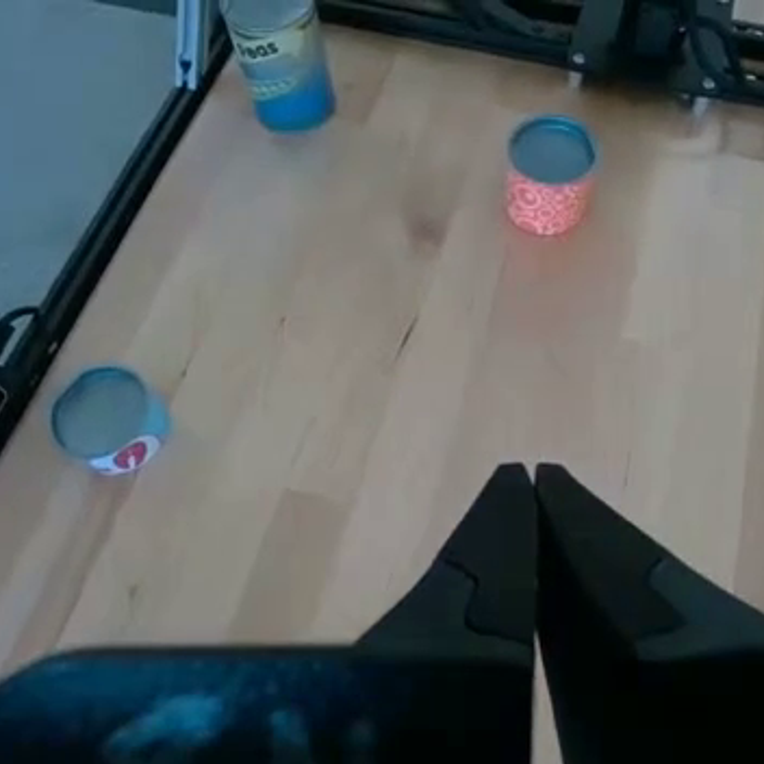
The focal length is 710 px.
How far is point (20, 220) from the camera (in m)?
1.558
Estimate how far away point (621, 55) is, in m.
0.576
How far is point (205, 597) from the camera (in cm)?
41.8
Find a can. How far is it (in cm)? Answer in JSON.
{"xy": [554, 153], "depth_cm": 49.5}
